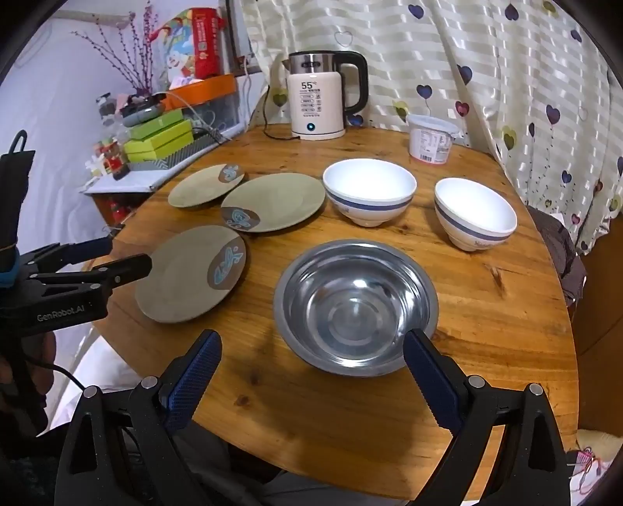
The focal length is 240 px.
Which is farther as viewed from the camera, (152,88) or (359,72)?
(152,88)

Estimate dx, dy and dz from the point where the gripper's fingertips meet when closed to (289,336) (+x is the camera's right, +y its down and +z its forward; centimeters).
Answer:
(-1.6, 1.3, 3.1)

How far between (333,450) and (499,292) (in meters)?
0.234

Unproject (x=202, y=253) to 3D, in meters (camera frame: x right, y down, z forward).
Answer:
(-0.138, -0.014, 0.281)

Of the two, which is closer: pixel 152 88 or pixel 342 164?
pixel 342 164

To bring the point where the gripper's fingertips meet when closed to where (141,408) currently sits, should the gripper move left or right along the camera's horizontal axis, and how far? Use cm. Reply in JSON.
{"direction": "left", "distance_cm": 5.4}

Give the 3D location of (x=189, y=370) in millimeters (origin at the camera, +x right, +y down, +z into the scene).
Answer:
(-45, 39, 74)

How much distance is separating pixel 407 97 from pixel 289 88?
35.3 cm

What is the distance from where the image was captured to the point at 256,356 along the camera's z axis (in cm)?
19.3

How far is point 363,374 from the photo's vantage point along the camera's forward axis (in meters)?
0.137

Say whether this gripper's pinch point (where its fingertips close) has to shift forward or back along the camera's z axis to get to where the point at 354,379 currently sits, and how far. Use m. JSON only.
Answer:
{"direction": "forward", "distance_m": 0.043}

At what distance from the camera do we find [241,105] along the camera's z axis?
747 millimetres

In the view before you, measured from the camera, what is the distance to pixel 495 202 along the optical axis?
23.6 centimetres

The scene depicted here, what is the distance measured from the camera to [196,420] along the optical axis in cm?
15.2

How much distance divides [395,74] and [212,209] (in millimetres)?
633

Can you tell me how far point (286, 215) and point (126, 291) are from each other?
0.247 metres

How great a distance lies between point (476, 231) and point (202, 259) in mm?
313

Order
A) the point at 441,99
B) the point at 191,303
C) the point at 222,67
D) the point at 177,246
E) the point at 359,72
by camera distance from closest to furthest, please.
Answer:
the point at 191,303
the point at 177,246
the point at 359,72
the point at 441,99
the point at 222,67

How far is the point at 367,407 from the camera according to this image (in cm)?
15.6

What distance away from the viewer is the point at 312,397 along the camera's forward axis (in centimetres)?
16.6

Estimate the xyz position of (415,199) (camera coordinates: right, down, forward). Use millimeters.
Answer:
(160, -100, 335)

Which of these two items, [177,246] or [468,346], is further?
[177,246]

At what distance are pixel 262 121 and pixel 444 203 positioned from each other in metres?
0.709

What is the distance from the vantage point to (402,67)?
478 mm

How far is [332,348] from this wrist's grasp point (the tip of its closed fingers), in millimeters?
68

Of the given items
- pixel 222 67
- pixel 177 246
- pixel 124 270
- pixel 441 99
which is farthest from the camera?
pixel 222 67

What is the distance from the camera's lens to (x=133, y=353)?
0.636 feet
